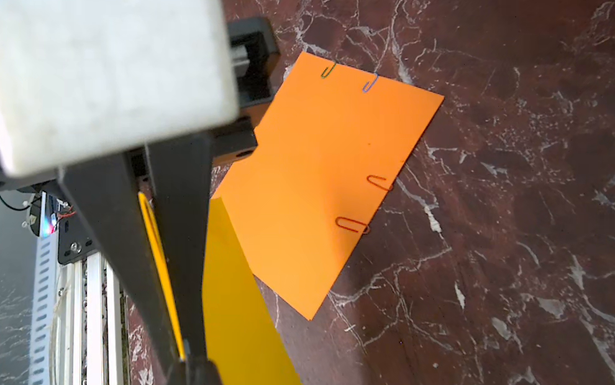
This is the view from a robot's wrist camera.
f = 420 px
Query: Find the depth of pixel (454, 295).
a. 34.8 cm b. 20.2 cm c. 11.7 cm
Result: a
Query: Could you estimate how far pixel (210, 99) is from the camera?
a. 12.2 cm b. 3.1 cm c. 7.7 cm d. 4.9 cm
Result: d
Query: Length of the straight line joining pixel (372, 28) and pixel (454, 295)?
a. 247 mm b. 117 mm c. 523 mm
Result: a
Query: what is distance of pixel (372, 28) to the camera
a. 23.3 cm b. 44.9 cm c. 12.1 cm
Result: b
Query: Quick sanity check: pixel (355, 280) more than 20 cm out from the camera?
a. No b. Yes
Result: b
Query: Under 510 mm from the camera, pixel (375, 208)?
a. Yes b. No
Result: a
